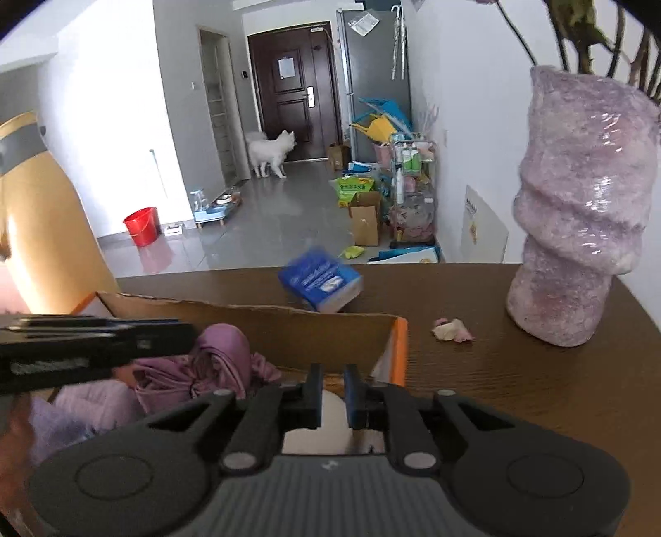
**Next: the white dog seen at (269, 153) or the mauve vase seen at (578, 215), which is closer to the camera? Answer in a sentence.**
The mauve vase is nearer the lens.

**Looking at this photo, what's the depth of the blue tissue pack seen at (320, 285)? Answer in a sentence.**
That's 1.0 feet.

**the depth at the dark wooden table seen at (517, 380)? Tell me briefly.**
Around 0.7 feet.

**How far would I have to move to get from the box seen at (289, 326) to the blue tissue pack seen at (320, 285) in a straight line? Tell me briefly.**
About 0.3 feet apart.

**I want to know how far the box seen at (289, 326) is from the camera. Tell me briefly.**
Roughly 0.7 feet from the viewpoint.

